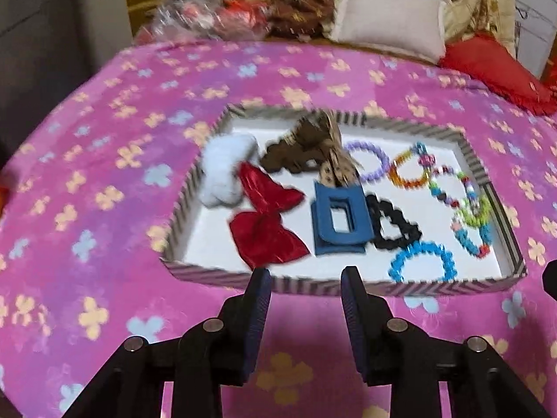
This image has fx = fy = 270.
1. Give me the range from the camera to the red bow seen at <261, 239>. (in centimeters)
It's about 21.7 cm away.
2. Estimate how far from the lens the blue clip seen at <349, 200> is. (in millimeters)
It's about 251 mm away.
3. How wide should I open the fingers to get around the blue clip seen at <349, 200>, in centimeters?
About 5.1 cm.
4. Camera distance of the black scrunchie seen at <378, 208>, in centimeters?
Depth: 25.7 cm.
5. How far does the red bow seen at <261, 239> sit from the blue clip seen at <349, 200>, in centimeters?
roughly 9.0 cm
